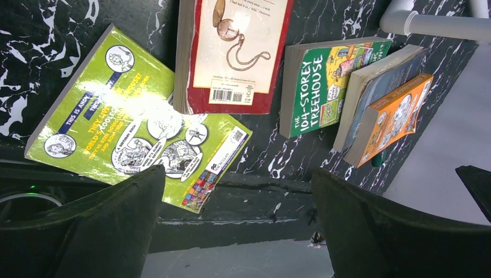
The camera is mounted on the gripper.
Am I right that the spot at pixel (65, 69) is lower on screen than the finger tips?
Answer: no
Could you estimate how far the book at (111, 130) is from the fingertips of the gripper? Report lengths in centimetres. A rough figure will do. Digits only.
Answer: 15
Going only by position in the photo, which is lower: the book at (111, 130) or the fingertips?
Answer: the fingertips
